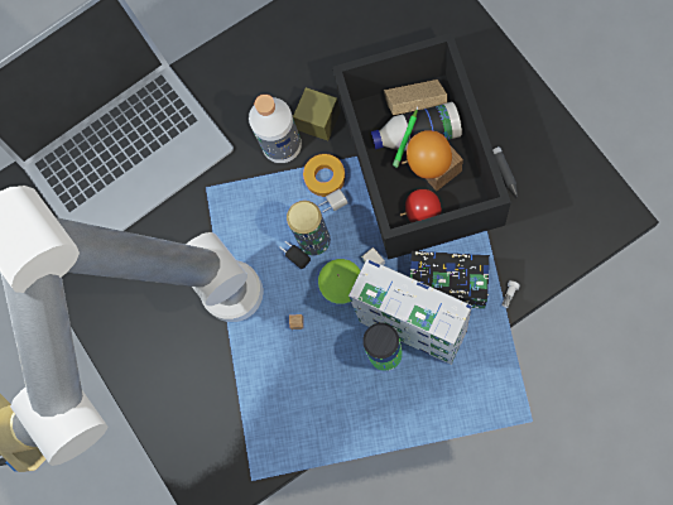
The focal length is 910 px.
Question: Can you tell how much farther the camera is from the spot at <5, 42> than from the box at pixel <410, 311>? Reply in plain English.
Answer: 1.4 metres, approximately.

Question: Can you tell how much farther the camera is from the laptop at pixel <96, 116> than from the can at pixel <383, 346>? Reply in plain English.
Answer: 0.3 metres, approximately.

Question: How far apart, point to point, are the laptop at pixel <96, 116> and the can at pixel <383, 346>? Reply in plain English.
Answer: I'd say 0.7 metres.

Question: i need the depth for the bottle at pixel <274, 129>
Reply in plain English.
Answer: Looks like 1.4 metres.

